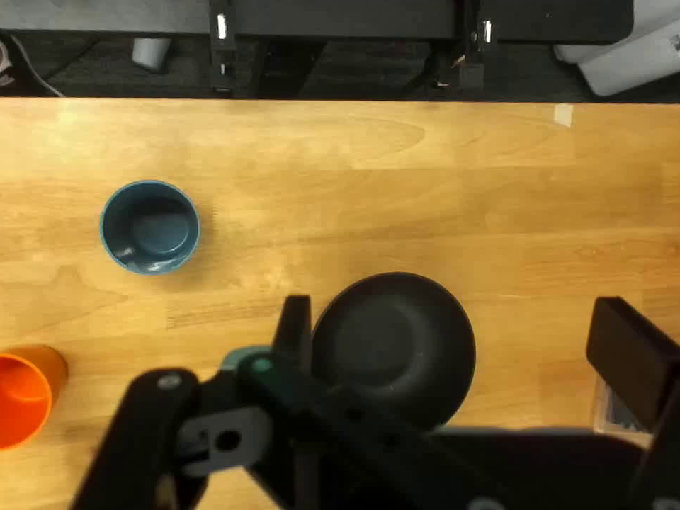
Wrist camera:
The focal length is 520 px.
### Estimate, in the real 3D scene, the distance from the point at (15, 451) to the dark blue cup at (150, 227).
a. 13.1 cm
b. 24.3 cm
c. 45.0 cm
b.

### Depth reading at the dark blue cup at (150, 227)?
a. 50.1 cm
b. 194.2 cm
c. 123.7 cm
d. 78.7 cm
a.

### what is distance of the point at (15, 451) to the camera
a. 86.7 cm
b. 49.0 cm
b.

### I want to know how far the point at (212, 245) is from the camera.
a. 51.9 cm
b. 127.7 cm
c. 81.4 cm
a.

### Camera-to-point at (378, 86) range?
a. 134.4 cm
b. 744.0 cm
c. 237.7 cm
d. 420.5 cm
a.

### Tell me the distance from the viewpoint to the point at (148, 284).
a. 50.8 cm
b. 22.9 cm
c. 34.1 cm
a.

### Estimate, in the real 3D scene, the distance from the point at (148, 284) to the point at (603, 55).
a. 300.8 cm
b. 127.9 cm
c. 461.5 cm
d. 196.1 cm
b.

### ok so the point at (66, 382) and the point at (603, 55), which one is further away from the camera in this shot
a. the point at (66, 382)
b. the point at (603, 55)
b.

